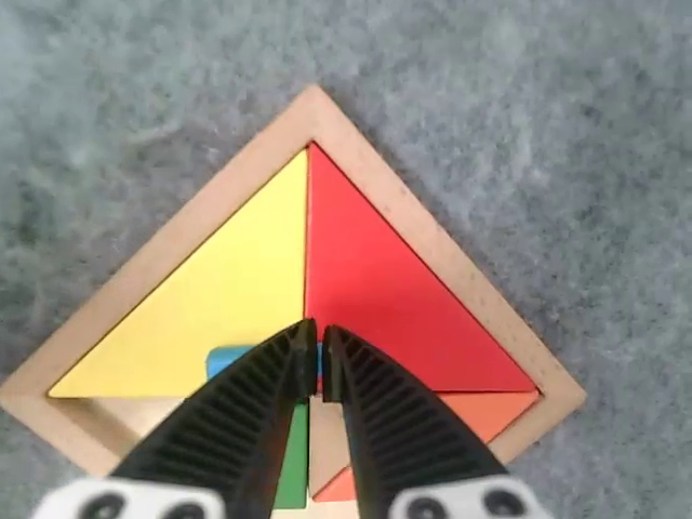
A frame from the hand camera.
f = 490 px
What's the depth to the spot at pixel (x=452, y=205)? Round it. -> That's 0.14 m.
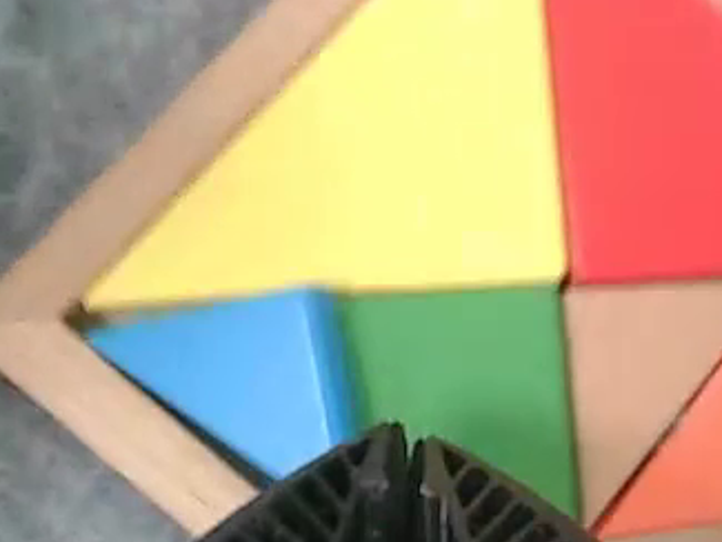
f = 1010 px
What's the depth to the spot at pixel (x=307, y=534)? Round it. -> That's 0.11 m.
